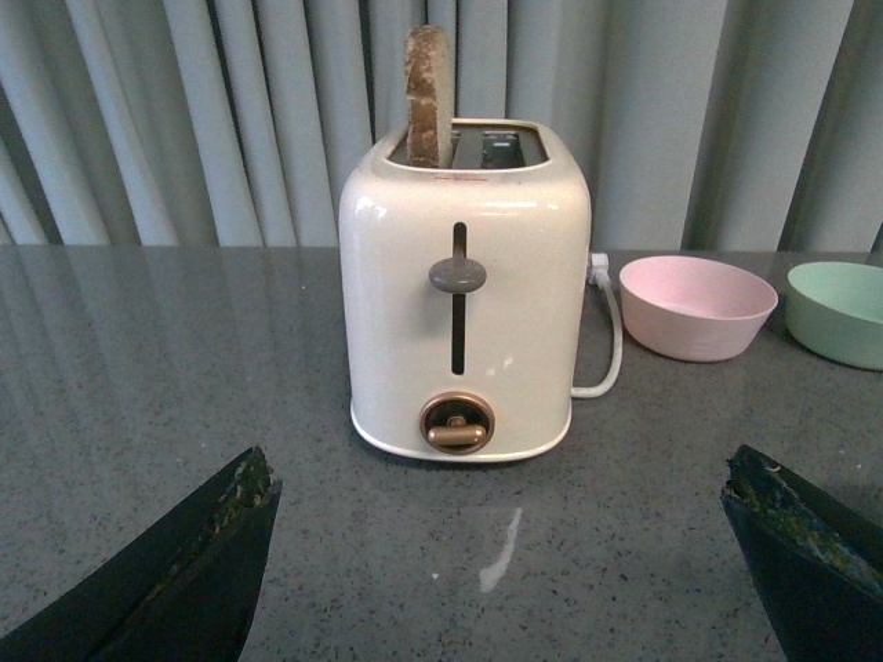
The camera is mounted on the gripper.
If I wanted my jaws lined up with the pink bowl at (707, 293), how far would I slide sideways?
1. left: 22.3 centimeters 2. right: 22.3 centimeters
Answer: 2
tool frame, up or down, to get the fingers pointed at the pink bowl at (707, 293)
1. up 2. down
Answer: 2
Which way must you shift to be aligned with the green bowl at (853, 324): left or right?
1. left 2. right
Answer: 2
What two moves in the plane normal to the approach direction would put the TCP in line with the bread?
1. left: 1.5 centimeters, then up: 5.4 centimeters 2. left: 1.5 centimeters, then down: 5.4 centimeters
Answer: 1
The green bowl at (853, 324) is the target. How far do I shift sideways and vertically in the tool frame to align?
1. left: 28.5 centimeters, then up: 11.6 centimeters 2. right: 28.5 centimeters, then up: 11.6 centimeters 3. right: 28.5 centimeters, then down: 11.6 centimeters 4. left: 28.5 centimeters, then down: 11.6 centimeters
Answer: 3
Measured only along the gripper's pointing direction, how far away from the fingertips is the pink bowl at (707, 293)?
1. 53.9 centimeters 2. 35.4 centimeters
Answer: 2
